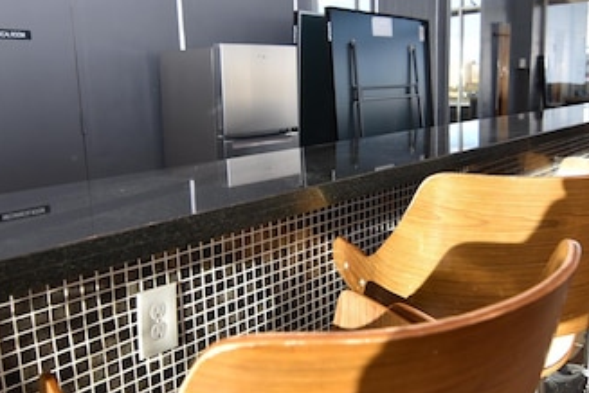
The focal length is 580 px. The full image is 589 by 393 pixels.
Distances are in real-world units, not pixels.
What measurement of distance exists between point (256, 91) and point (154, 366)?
261cm

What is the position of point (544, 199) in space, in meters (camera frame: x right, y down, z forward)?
(0.53, 0.00, 1.20)

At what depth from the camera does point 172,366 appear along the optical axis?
1.15m

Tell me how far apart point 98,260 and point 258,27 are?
3.72 m

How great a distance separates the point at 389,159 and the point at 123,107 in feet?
8.16

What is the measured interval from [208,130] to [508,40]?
536cm

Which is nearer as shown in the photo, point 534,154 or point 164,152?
point 534,154

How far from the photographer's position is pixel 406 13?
5.59m

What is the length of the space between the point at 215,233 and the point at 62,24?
2.73m

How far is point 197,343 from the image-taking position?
3.88 feet

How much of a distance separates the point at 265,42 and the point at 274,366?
409 centimetres

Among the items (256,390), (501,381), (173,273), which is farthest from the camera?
(173,273)

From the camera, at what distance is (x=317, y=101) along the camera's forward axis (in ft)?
13.8

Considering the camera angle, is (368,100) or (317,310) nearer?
(317,310)

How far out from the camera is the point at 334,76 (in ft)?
13.0

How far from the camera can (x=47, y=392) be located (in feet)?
2.46

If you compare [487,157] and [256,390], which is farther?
[487,157]

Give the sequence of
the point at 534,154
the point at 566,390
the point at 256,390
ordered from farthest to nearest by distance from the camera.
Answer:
the point at 534,154 → the point at 566,390 → the point at 256,390

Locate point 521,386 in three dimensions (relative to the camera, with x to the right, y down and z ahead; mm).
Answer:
(254, 212, 645)

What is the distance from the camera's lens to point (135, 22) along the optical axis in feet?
11.6

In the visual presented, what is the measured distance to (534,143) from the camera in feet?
6.56

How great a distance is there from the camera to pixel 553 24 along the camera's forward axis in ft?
27.3

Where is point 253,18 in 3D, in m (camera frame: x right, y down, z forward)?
(-0.30, -1.32, 4.22)
